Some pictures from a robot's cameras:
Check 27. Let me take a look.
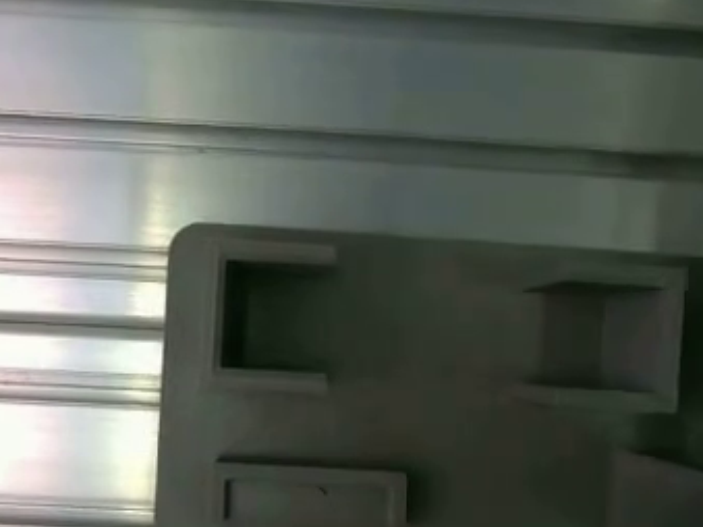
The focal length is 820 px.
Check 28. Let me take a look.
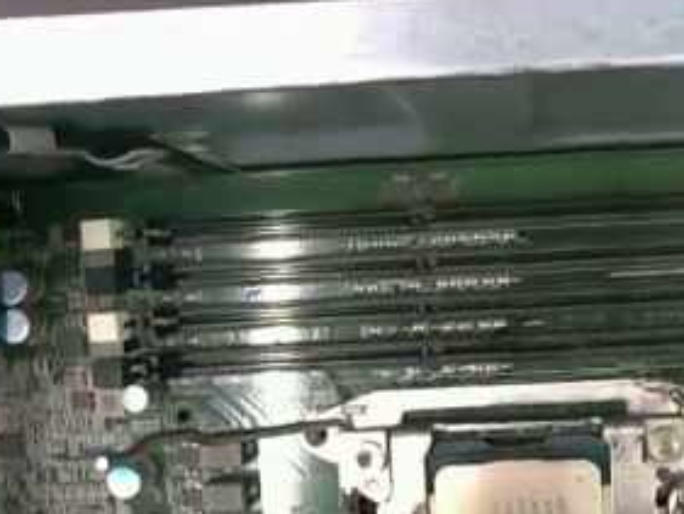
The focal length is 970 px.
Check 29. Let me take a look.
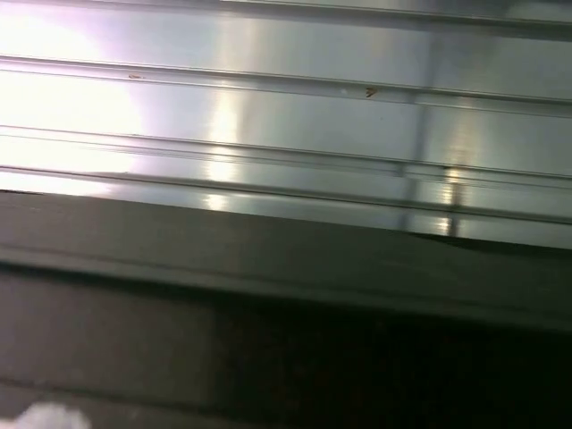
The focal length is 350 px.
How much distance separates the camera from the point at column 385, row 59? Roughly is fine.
192 mm
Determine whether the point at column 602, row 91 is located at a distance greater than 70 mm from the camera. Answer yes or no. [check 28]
yes
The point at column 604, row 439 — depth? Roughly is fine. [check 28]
214 mm
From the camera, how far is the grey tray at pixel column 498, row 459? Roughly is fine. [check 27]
253 mm
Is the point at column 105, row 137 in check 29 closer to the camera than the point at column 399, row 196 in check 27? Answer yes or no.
yes
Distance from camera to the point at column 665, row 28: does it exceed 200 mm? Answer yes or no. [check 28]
no
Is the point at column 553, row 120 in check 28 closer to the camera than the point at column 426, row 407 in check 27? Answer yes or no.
yes
